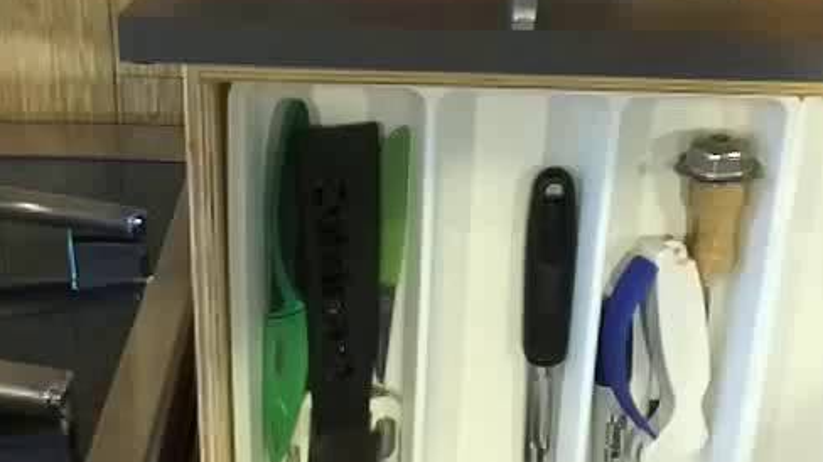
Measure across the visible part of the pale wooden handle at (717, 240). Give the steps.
Actual size ≈ 5.5 cm
Opposite edges: (717, 182), (717, 280)
Size in the image = 280 - 182 = 98 px
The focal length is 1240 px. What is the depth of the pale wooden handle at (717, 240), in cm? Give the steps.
Depth = focal length · actual size / size in the image = 1240 · 5.5 / 98 = 69.6 cm
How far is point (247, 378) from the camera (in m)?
0.663
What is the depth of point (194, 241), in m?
0.629
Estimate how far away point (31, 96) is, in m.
0.898
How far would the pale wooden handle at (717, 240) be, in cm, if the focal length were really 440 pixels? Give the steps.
Depth = focal length · actual size / size in the image = 440 · 5.5 / 98 = 24.7 cm
